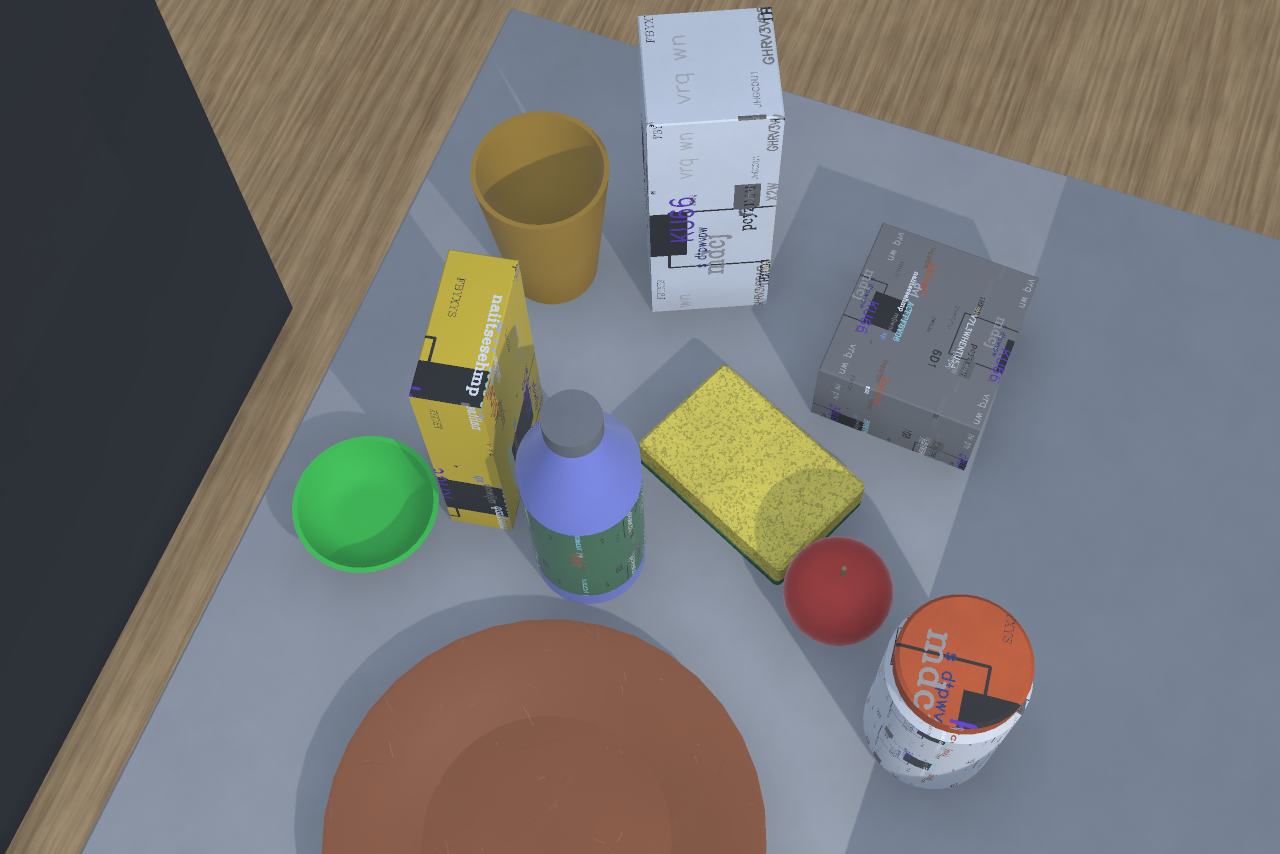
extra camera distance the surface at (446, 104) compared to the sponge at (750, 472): 923 millimeters
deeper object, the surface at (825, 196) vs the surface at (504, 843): The surface at (825, 196)
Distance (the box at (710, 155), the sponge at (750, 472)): 185 millimeters
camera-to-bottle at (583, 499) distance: 809 millimeters
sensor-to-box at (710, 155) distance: 857 millimeters
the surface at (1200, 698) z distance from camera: 905 millimeters
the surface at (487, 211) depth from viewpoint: 917 millimeters
